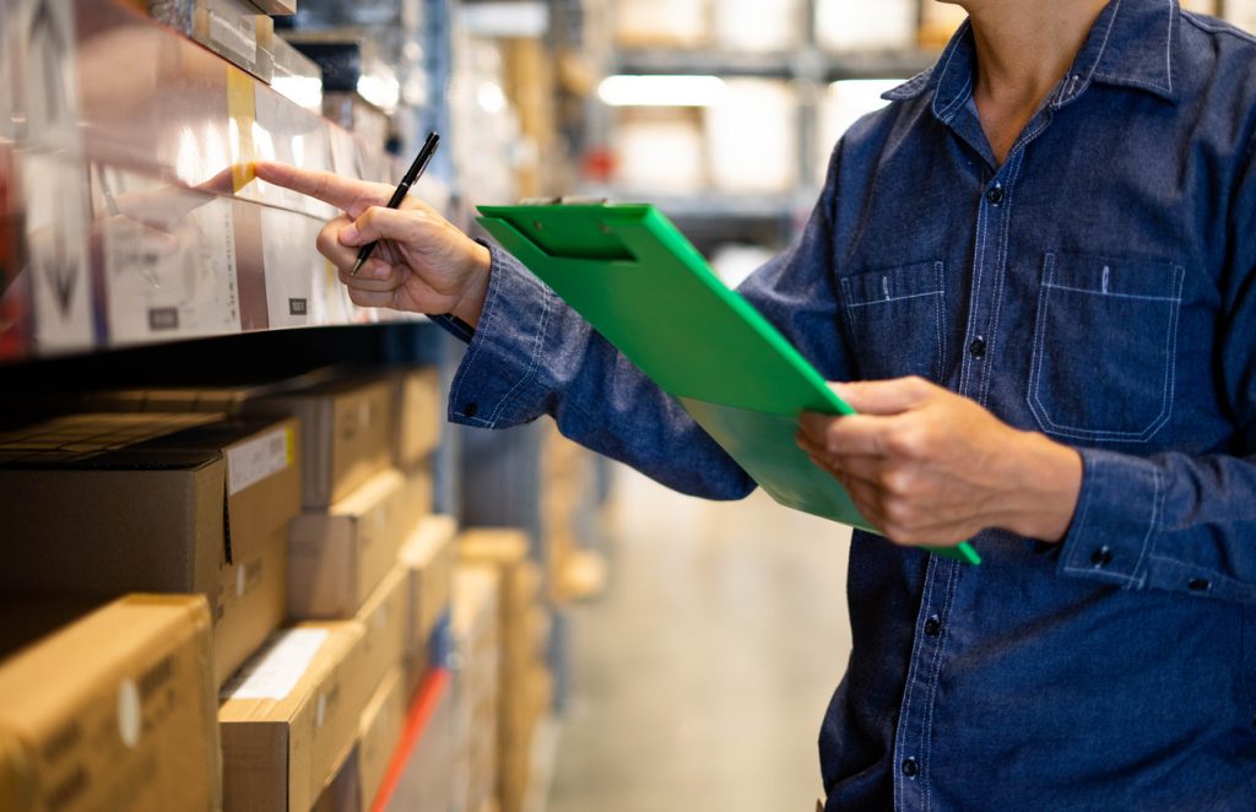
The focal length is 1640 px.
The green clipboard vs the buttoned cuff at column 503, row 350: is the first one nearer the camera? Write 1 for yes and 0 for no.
1

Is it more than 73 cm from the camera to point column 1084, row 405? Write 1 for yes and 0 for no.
1

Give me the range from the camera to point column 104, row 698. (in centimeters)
70.9

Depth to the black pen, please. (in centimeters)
95.8

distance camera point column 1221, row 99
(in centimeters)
94.1

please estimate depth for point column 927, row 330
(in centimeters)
102.2

